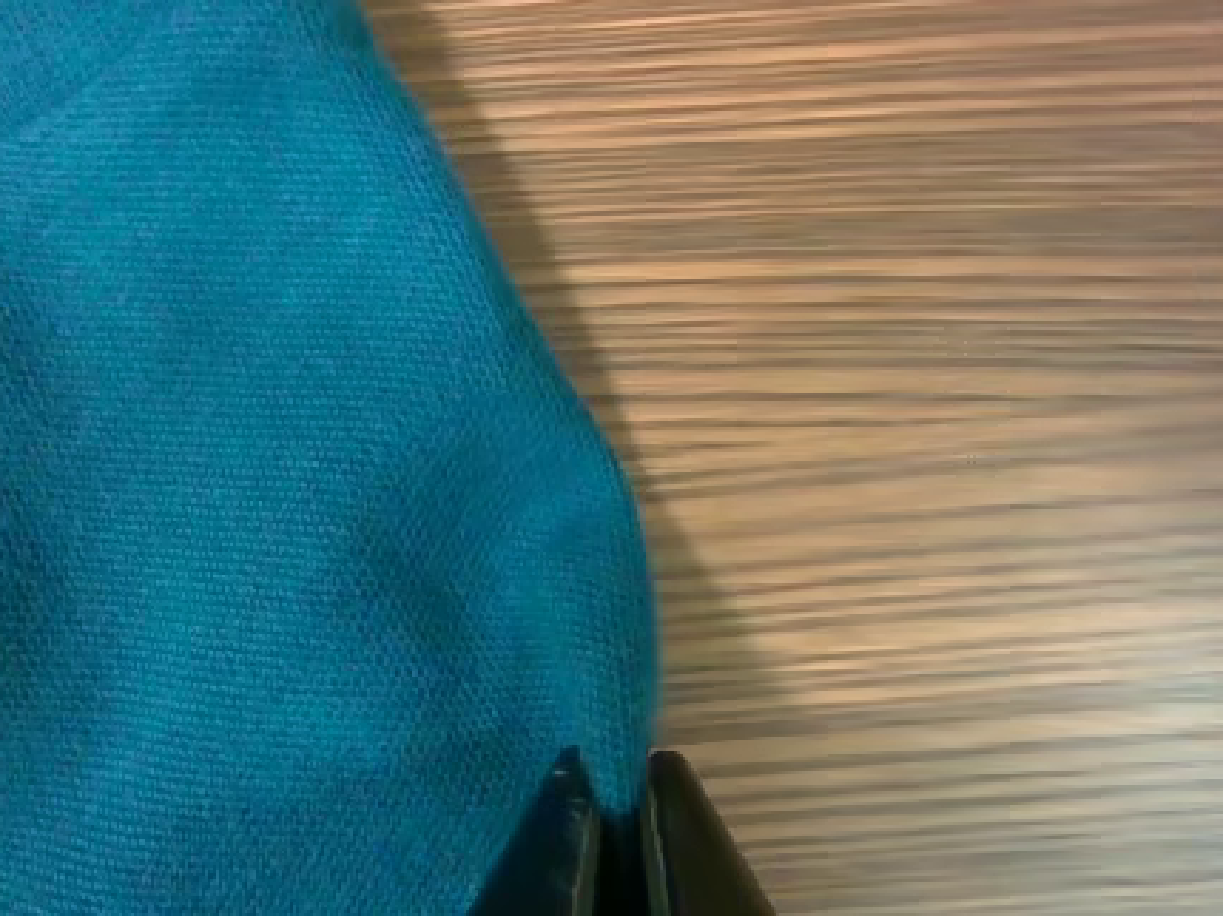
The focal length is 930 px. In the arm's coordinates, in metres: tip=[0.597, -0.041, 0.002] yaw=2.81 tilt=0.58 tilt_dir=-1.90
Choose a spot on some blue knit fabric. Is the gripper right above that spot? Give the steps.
Blue knit fabric: pixel (194, 593)
Where the gripper would land: (635, 780)
Offset right in the image ~ -0.050 m
Offset up in the image ~ 0.020 m
Image right, in the arm's axes = (cos(yaw), sin(yaw)) = (cos(2.81), sin(2.81)) = (-0.946, 0.326)
Image up, in the arm's axes = (-sin(yaw), cos(yaw)) = (-0.326, -0.946)
Move = offset right * image right + offset up * image up = -0.050 * (-0.946, 0.326) + 0.020 * (-0.326, -0.946) = (0.041, -0.035) m
Goal = tip + move = (0.597, -0.041) + (0.041, -0.035) = (0.638, -0.076) m
Distance to move = sqrt(0.041**2 + (-0.035)**2) = 0.054 m
Lined up (within 0.02 m)? 0.054 >= 0.02, so no
